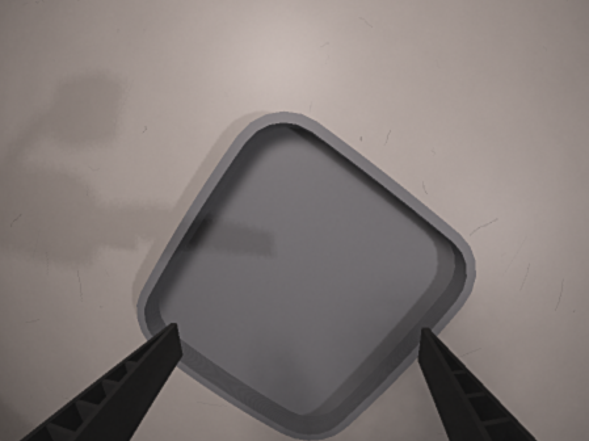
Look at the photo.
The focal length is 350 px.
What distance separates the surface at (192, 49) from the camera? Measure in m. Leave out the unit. 0.203
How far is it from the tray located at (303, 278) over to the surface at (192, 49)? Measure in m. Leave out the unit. 0.167
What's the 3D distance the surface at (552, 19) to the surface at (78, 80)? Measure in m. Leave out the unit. 0.356
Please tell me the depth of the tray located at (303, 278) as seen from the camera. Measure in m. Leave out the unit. 0.215
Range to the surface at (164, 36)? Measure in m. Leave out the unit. 0.203
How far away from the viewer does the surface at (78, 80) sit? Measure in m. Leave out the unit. 0.214
